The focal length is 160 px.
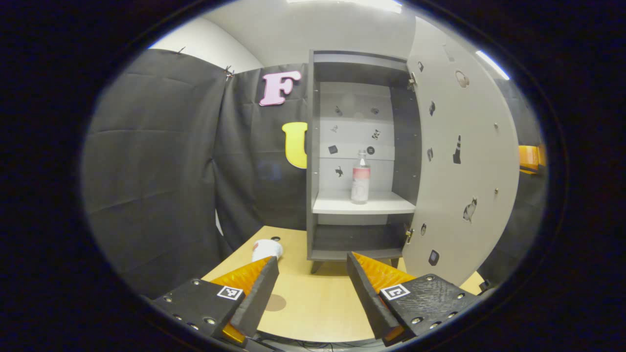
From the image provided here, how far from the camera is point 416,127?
18.6 centimetres

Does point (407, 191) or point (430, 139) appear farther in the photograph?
point (407, 191)

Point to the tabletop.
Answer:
(313, 303)

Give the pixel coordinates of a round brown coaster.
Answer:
[275, 302]

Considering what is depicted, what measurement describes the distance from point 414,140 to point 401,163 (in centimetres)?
7.0

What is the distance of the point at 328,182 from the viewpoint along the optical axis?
1.035 ft

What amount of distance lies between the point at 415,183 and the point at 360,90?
0.777 feet

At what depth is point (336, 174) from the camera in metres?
0.310

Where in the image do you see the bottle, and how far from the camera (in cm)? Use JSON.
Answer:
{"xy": [361, 178], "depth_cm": 21.2}

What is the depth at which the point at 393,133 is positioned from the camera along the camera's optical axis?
27.9 cm

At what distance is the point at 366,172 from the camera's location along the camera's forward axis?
0.690ft

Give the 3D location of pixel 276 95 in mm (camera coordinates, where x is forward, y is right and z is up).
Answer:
(426, -114, 304)

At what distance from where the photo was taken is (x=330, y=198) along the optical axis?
0.859 ft

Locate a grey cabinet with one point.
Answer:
(311, 161)

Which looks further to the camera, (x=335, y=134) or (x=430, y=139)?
(x=335, y=134)

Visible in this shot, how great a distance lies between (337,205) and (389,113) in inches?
9.40

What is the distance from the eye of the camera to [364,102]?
0.275 metres

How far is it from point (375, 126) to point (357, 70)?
134 millimetres

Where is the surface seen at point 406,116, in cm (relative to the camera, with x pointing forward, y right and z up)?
(21.4, 16.3, 12.3)

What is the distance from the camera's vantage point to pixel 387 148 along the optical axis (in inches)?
11.32
